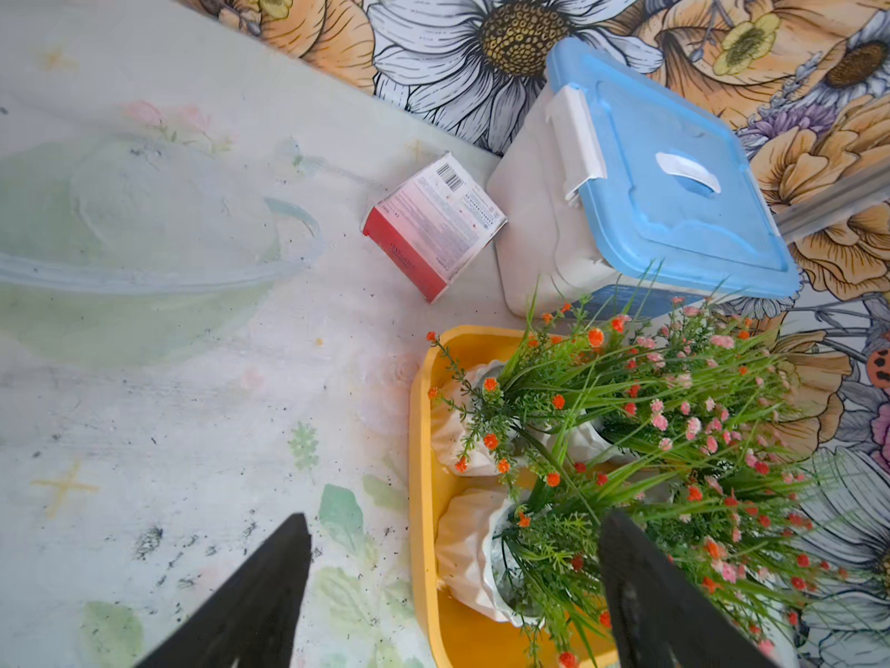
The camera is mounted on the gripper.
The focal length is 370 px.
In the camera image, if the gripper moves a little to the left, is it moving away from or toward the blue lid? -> away from
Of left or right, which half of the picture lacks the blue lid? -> left
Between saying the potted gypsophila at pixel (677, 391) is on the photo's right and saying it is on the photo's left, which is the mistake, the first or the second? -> the second
